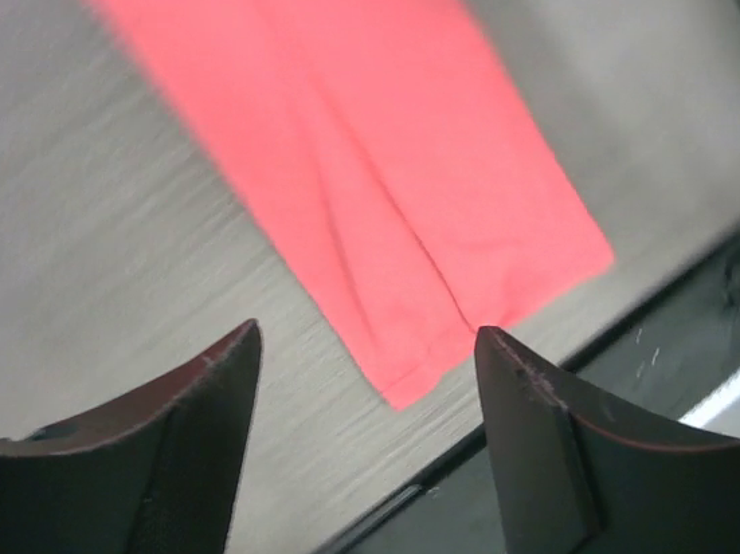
(1) What depth does the camera see the point at (574,252) at in inches?
Solution: 17.3 in
(2) In this picture, how far from the camera is the point at (594,32) in inches?
Solution: 16.0 in
(3) Need depth of the point at (353,277) from the camera. Use inches.
Solution: 16.5 in
(4) Find the depth of the point at (570,132). Use inches.
Solution: 16.5 in
